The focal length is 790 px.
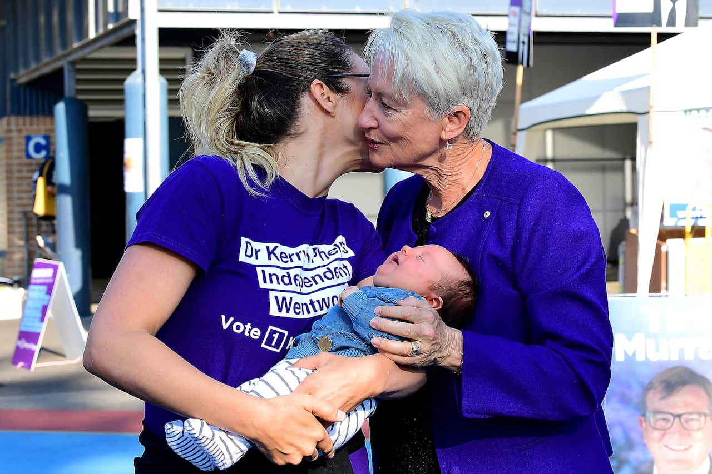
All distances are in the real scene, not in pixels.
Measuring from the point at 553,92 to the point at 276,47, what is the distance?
7372mm

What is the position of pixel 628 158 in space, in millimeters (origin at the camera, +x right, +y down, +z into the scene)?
(5379, -1557, 15500)

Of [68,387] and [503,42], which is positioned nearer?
[68,387]

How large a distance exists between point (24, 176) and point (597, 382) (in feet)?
50.3

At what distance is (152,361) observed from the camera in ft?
5.08

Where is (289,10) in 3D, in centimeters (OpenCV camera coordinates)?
(-87, -296, 1027)

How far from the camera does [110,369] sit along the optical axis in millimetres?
1569

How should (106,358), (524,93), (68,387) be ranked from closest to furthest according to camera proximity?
1. (106,358)
2. (68,387)
3. (524,93)

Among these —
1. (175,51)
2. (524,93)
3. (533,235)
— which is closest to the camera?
(533,235)

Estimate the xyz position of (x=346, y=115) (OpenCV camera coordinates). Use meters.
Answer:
(-0.03, -0.34, 2.21)

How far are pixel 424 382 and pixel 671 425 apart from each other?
2274mm

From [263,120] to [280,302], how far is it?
54 centimetres

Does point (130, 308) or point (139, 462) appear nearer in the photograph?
point (130, 308)

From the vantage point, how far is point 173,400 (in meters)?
1.55

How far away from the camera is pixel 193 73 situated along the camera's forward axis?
7.32ft

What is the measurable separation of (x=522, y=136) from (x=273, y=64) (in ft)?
23.3

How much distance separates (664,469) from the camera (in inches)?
145

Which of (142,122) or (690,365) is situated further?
(142,122)

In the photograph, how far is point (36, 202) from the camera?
41.3 ft

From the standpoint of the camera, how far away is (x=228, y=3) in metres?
10.3

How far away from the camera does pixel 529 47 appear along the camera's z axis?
7.97 meters

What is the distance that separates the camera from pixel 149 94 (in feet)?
28.8

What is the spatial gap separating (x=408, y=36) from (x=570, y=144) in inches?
552
